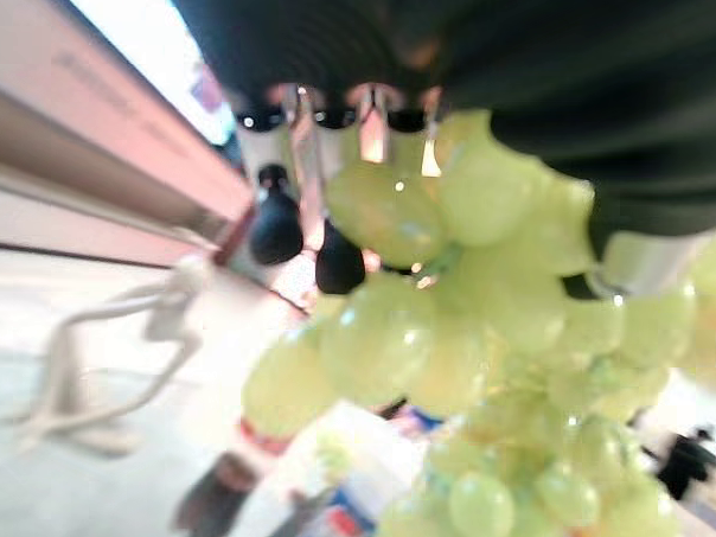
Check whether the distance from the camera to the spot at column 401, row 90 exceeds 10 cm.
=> Nope
